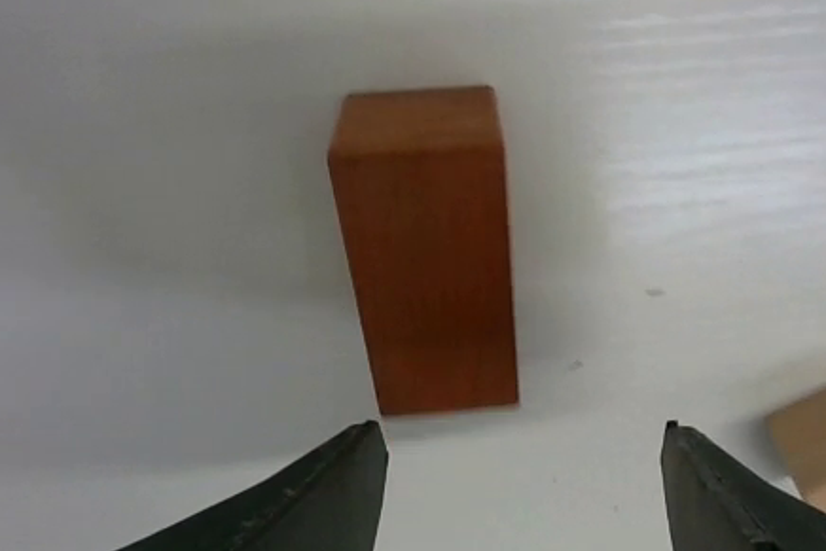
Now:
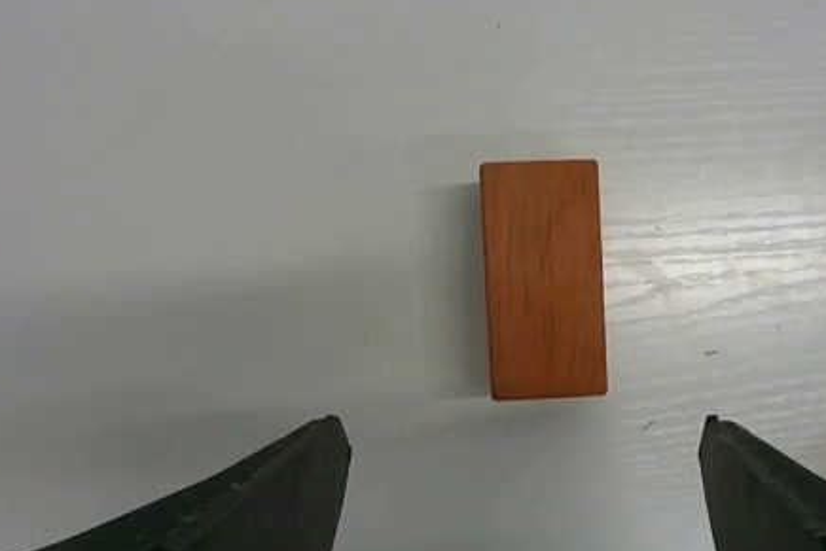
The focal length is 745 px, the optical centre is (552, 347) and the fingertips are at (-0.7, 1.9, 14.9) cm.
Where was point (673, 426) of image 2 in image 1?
[604, 367]
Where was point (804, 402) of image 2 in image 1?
[756, 337]
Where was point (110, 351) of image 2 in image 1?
out of view
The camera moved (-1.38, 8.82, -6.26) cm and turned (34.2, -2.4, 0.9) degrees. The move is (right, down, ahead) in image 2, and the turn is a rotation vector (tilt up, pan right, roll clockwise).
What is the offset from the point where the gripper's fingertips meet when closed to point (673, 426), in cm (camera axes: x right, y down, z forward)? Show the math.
In image 1: (604, 367)
Lens distortion: small
Corrected for the turn = (604, 367) rotated by (-34.2, 2.4, -0.9) degrees = (657, 883)
Parallax in y = 883 − 426 = 457 px
Pixels from centre = 883 − 347 = 536 px
Depth = (focal length × move down − pixels from centre × move ahead) ÷ parallax = (745 × 8.82 − 536 × (-6.26)) ÷ 457 = (6570.9 − (-3355.36)) ÷ 457 = 9926.26 ÷ 457 = 21.7 cm
Right of the camera = (x − centre x) × depth ÷ focal length = (673 − 552) × 21.7 ÷ 745 = 3.5 cm
Down from the camera = (y − centre y) × depth ÷ focal length = (426 − 347) × 21.7 ÷ 745 = 2.3 cm
Offset = (right, down, depth) − fingertips = (3.5, 2.3, 21.7) − (-0.7, 1.9, 14.9) = (4.2, 0.4, 6.8) cm
Between the fingers? no
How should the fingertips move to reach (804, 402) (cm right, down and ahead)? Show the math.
In image 1: (756, 337)
Lens distortion: small
Corrected for the turn = (756, 337) rotated by (-34.2, 2.4, -0.9) degrees = (839, 838)
Parallax in y = 838 − 402 = 436 px
Pixels from centre = 838 − 347 = 491 px
Depth = (focal length × move down − pixels from centre × move ahead) ÷ parallax = (745 × 8.82 − 491 × (-6.26)) ÷ 436 = (6570.9 − (-3073.66)) ÷ 436 = 9644.56 ÷ 436 = 22.1 cm
Right of the camera = (x − centre x) × depth ÷ focal length = (804 − 552) × 22.1 ÷ 745 = 7.5 cm
Down from the camera = (y − centre y) × depth ÷ focal length = (402 − 347) × 22.1 ÷ 745 = 1.6 cm
Offset = (right, down, depth) − fingertips = (7.5, 1.6, 22.1) − (-0.7, 1.9, 14.9) = (8.2, -0.3, 7.2) cm
Between the fingers? no
